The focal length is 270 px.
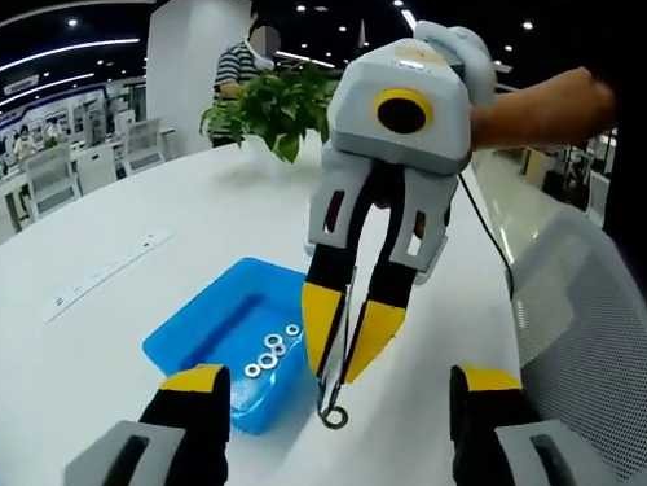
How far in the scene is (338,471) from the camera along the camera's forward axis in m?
0.155

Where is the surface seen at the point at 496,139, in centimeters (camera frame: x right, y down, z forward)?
(16.3, -10.0, 20.9)

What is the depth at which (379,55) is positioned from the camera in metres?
0.100

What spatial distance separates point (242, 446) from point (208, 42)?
3.566 meters

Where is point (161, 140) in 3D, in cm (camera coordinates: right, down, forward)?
(-175.2, -109.2, 241.5)

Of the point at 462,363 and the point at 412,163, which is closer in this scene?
the point at 412,163

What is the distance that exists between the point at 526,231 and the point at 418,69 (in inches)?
125.20

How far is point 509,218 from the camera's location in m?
2.684

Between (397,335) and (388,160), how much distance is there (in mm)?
207

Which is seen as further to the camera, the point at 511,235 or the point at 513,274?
the point at 511,235

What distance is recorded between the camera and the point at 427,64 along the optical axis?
0.097 metres

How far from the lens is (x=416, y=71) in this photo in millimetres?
96

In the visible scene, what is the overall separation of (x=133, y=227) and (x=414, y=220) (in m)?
0.570

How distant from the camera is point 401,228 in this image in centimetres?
14.5

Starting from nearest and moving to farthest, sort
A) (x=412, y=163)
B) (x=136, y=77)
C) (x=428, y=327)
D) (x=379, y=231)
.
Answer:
(x=412, y=163), (x=428, y=327), (x=379, y=231), (x=136, y=77)

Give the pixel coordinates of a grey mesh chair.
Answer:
(592, 324)

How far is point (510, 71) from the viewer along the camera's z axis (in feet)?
12.014

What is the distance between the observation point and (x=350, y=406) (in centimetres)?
20.9
